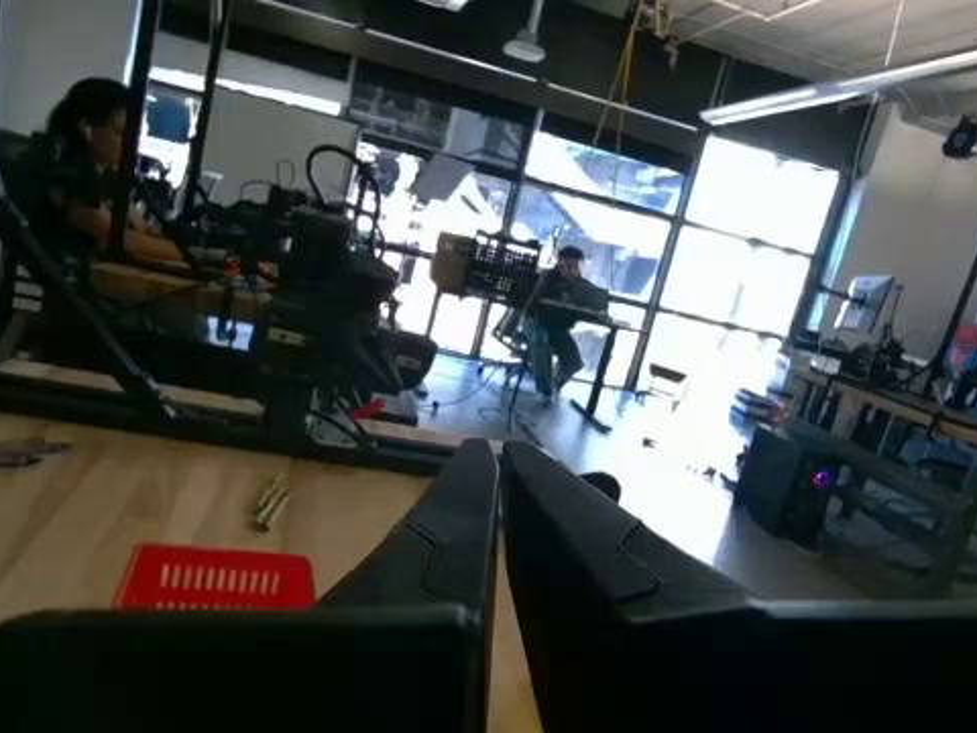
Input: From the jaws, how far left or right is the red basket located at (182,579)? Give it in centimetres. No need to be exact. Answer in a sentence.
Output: Compared with the fingertips, the red basket located at (182,579) sits off to the side by 18 centimetres to the left.
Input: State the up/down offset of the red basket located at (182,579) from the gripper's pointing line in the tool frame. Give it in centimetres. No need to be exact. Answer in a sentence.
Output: Viewed through the wrist-mounted camera, the red basket located at (182,579) is displaced vertically from the gripper's boresight by 22 centimetres down.
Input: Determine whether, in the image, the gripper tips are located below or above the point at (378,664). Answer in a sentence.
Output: The gripper tips appear above the point at (378,664) in the image.
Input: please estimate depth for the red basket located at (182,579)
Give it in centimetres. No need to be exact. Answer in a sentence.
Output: The red basket located at (182,579) sits 42 centimetres from the camera.
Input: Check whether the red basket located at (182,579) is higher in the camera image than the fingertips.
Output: No.
